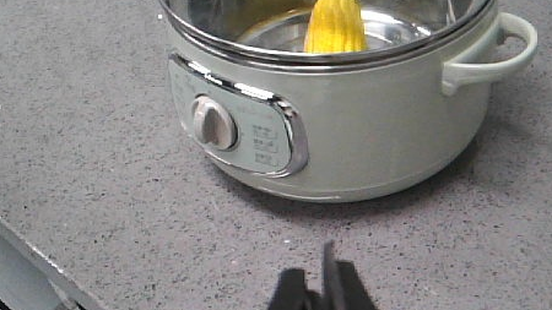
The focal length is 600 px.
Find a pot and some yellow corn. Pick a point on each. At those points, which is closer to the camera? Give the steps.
Pot: pixel (360, 124), depth ≈ 37.4 cm
Yellow corn: pixel (335, 22), depth ≈ 46.8 cm
Compare the depths: 37.4 < 46.8
Closer: pot
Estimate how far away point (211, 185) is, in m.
0.475
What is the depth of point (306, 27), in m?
0.527
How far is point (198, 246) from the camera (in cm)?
43.1
